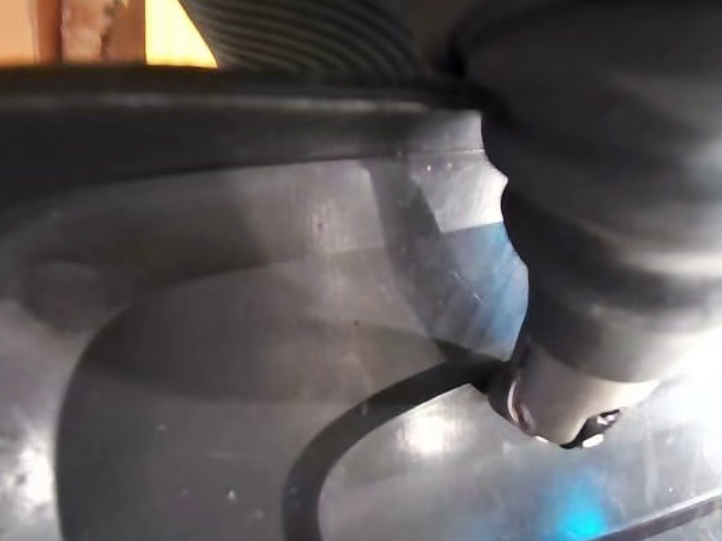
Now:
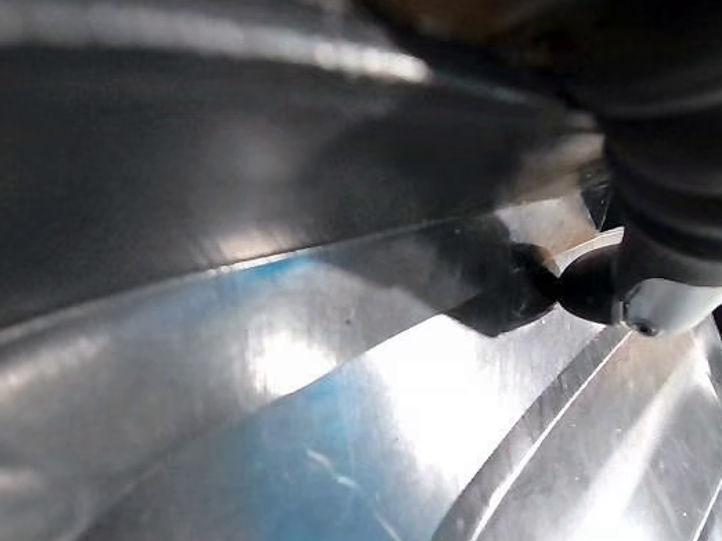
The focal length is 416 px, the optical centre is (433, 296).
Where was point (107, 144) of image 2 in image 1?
on the gripper
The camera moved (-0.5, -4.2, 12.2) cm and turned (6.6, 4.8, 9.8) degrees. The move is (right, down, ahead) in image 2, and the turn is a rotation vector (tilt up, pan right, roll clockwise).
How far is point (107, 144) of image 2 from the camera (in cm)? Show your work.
Same point in image 1: it moves with the camera, so can't triangulate
Depth by eye ≈ 5.1 cm
